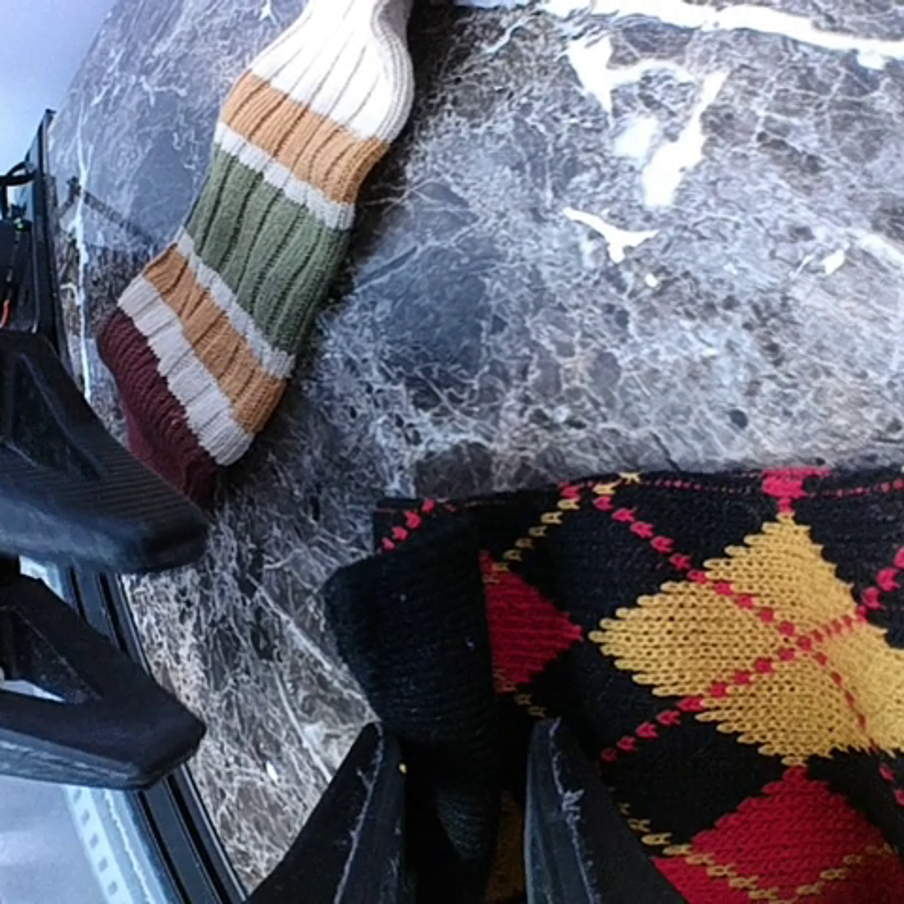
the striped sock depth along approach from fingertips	0.097 metres
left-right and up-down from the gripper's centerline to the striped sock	0.071 metres left, 0.044 metres up
